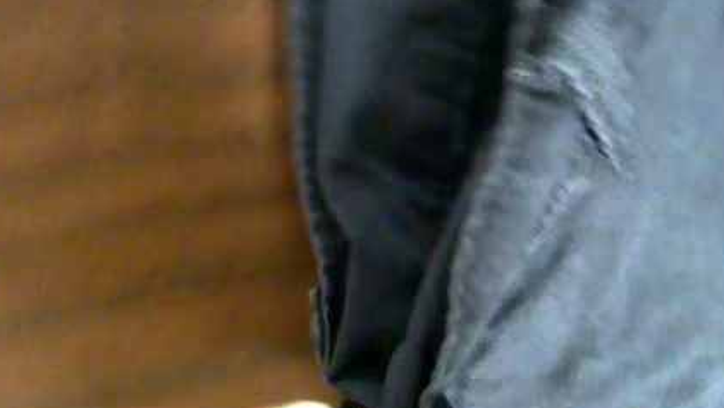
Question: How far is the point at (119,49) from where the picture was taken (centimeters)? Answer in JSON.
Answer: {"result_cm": 8.6}

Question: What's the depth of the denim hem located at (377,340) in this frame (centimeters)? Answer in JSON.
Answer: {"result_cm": 10.1}

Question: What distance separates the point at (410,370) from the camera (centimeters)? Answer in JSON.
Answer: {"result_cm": 10.2}

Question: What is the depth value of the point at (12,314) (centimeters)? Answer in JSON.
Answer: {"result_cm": 8.6}

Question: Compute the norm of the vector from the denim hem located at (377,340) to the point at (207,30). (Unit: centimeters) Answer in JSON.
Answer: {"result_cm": 5.9}

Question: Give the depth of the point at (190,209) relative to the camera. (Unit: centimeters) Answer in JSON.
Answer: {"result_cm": 9.2}

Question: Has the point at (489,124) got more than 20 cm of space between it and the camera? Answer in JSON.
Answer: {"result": false}

